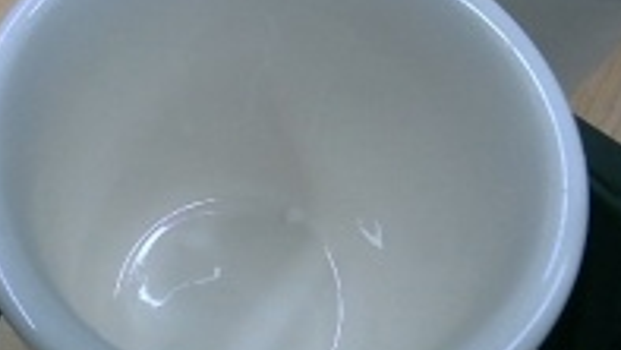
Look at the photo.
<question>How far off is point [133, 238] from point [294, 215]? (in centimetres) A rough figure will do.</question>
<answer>Around 3 centimetres.</answer>
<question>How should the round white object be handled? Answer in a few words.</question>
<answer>Gently, without knocking its rim.</answer>
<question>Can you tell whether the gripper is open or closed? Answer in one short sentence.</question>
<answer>No, the gripper's fingers can't be made out clearly enough to tell.</answer>
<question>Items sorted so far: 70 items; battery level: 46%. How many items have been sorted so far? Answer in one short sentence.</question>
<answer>70 items have been sorted so far.</answer>
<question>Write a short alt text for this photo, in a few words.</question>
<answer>Looking down into a glossy white cup</answer>
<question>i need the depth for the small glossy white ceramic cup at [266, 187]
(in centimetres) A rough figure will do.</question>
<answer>About 12 centimetres.</answer>
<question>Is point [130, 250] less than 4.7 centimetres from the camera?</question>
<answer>No.</answer>
